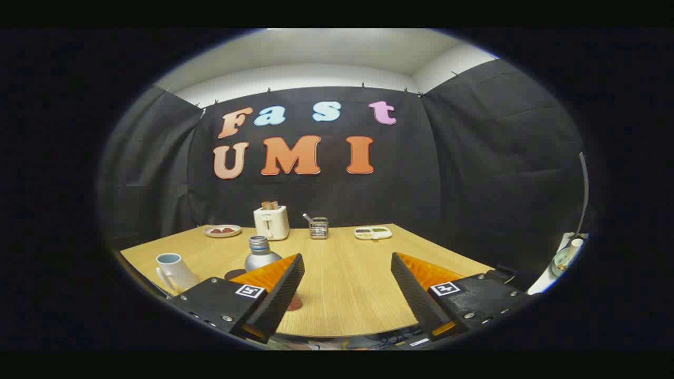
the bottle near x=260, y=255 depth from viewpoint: 0.211 metres.
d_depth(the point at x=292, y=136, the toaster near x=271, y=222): 0.258 metres.
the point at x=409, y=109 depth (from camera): 1.076 metres.
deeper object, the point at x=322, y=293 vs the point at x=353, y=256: The point at x=353, y=256.
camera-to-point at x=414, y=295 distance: 0.080 metres.
